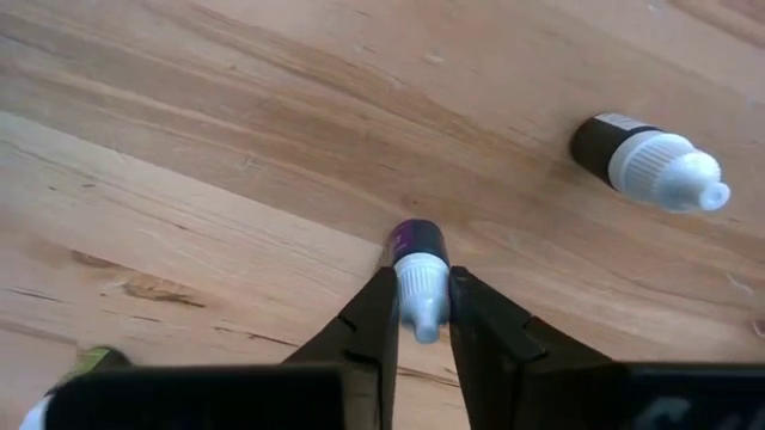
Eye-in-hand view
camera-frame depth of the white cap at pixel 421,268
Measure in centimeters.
10.5
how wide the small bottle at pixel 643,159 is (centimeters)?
1.7
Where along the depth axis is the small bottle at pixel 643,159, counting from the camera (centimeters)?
9.0
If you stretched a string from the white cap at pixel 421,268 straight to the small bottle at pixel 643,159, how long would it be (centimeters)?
6.0
